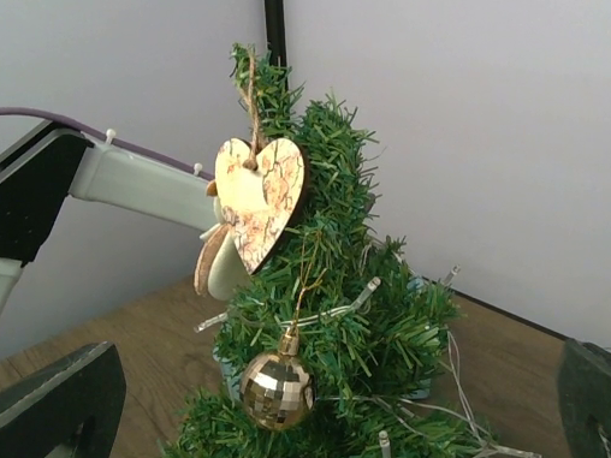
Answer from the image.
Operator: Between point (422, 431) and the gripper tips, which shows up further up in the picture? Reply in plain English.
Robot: The gripper tips are further up in the picture.
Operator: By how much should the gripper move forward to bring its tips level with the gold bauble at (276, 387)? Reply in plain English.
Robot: Roughly 9.0 cm.
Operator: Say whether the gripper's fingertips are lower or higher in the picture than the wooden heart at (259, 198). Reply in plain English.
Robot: The gripper's fingertips are lower in the picture.
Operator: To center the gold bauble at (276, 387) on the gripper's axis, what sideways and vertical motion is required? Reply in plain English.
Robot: The alignment correction needed for the gold bauble at (276, 387) in the gripper frame is 2.9 cm to the left and 10.0 cm down.
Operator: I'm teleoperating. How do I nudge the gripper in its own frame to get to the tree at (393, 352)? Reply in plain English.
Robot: In the end effector's own frame, reaching the tree at (393, 352) takes a move of 3.6 cm to the right, 14.0 cm down and 15.7 cm forward.
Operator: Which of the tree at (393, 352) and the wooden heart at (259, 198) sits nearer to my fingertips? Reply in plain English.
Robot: closer: the wooden heart
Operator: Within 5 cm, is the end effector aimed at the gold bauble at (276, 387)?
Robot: No.
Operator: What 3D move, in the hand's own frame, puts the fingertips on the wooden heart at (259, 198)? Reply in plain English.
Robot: Shift 4.4 cm to the left, 3.9 cm down and 16.8 cm forward.
